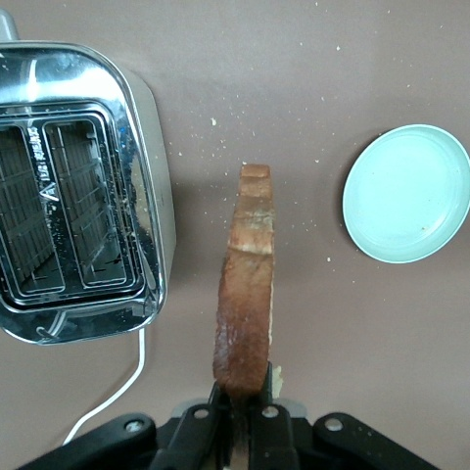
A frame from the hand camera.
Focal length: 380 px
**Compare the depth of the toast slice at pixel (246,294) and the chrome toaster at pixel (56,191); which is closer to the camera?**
the toast slice

